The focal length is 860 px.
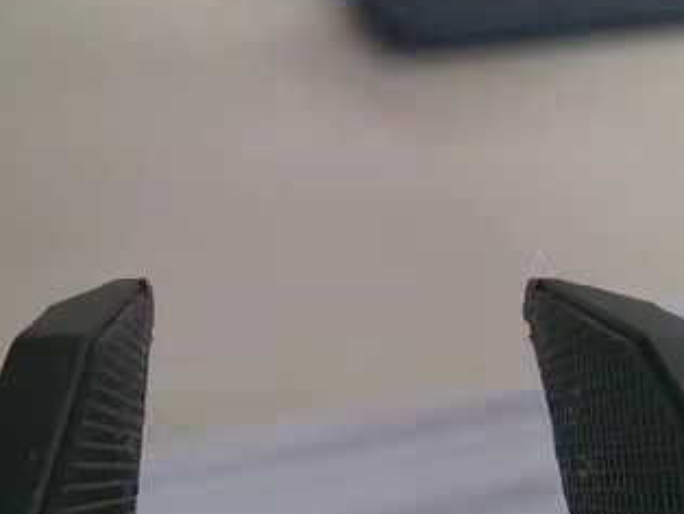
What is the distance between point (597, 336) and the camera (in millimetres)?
84

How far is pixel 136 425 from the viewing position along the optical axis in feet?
0.28

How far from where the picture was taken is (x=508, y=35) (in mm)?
268

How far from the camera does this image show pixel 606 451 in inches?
3.24

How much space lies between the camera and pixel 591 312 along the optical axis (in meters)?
0.09

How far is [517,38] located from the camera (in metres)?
0.27

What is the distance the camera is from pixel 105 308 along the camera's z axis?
84 millimetres

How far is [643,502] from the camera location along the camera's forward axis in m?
0.07

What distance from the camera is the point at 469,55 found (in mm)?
267
